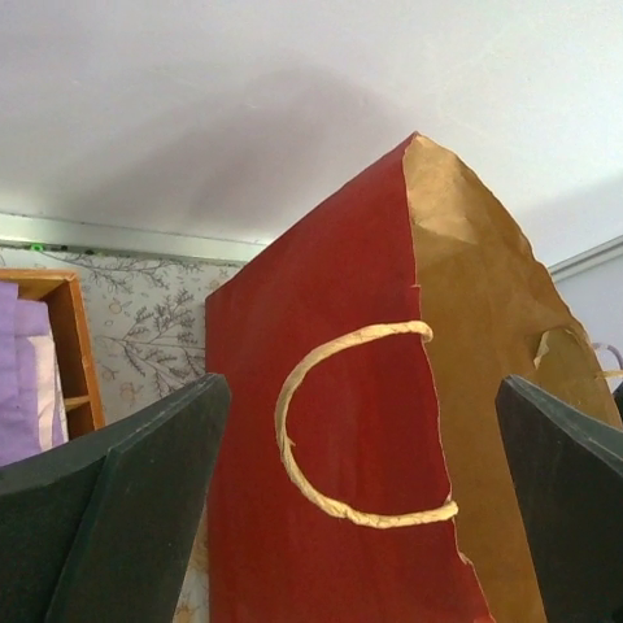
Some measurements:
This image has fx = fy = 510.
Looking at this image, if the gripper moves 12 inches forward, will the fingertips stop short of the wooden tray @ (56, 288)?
No
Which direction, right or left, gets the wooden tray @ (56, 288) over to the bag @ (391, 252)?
Right
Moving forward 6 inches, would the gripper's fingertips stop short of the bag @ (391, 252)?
No
